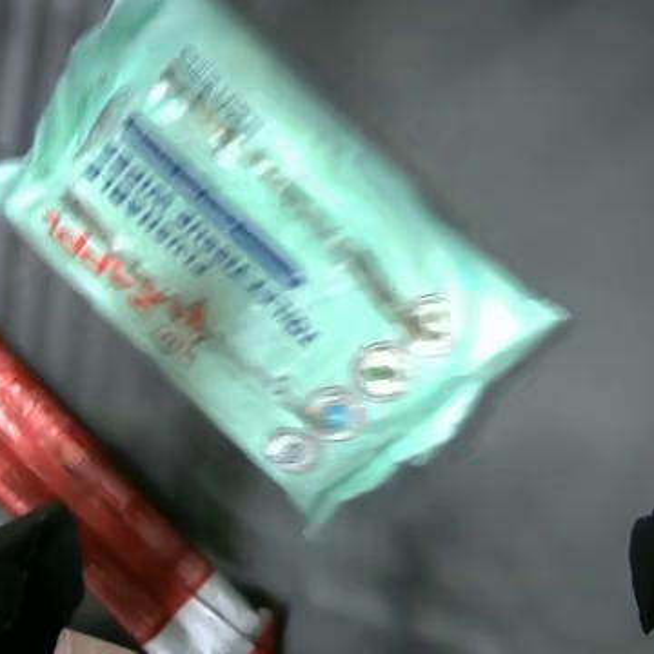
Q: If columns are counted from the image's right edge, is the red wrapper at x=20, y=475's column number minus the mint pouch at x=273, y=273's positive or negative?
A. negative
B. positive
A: B
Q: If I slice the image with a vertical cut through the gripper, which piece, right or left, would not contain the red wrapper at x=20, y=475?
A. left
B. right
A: B
